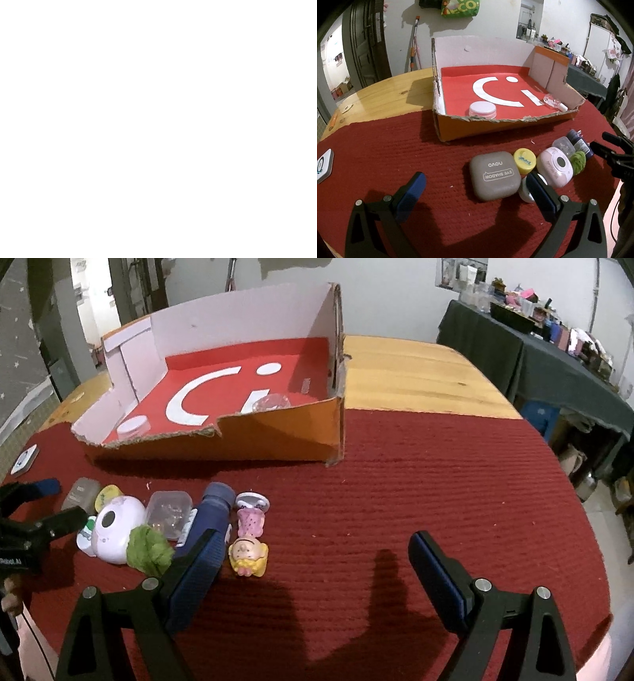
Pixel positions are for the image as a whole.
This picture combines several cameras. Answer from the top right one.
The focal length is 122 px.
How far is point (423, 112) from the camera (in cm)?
18.7
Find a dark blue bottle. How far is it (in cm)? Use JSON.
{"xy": [579, 142], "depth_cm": 13.2}
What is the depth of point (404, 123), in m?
0.168
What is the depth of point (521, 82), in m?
0.281
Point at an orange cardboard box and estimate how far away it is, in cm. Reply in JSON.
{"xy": [495, 127], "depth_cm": 13.1}
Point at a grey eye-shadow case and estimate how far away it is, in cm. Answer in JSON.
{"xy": [495, 175], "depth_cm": 10.8}
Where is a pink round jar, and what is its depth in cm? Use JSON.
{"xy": [482, 110], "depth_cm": 16.1}
